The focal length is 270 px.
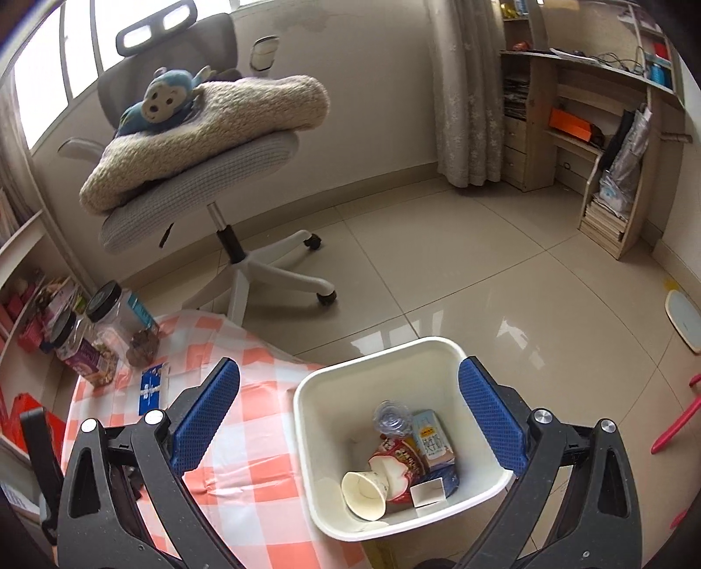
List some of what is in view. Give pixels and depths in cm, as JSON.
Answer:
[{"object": "drink carton", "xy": [432, 437], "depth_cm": 41.2}, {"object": "crushed plastic bottle", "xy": [393, 415], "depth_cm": 34.0}, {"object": "white office chair", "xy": [197, 175], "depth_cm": 38.6}, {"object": "bin", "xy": [303, 407], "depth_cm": 31.5}, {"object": "paper cup", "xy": [362, 494], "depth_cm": 30.8}]

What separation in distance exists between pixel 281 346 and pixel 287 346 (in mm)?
18

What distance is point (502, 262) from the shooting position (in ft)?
2.57

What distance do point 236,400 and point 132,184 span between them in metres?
0.43

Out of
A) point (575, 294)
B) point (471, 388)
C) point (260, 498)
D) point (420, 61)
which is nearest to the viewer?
point (471, 388)

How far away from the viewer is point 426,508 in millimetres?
297

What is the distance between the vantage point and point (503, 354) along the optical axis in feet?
1.86

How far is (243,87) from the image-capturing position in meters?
0.37

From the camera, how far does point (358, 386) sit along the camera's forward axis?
0.36m

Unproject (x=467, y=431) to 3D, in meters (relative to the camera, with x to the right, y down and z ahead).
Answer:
(0.172, 0.214, 0.330)

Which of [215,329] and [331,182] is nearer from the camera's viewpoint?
[215,329]

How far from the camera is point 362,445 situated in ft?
1.57

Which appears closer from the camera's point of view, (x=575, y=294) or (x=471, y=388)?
(x=471, y=388)

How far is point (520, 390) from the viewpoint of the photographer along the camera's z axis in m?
0.49

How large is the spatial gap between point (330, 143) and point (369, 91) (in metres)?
0.31

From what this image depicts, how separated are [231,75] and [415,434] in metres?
0.99

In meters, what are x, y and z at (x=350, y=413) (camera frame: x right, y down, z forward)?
(0.000, 0.202, 0.396)

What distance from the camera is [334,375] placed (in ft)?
1.12
